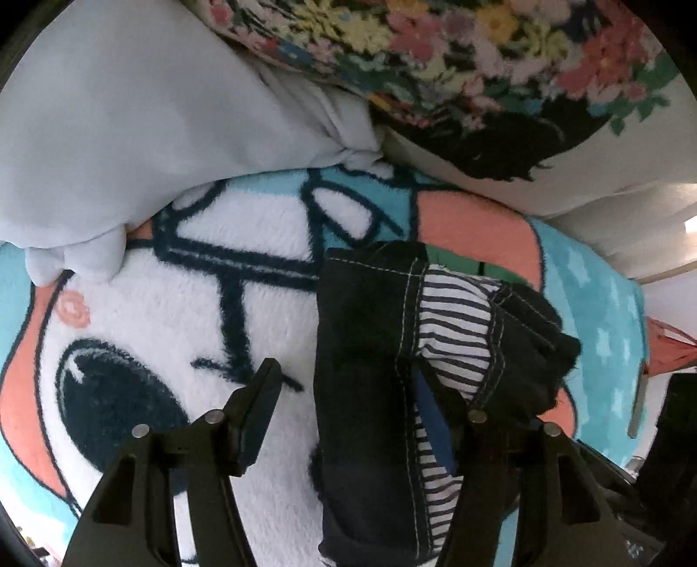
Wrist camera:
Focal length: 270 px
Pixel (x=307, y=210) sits 140 mm from the camera.
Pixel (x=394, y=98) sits 82 mm from the camera.
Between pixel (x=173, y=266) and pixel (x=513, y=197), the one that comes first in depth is pixel (x=173, y=266).
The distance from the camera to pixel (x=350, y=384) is 109 mm.
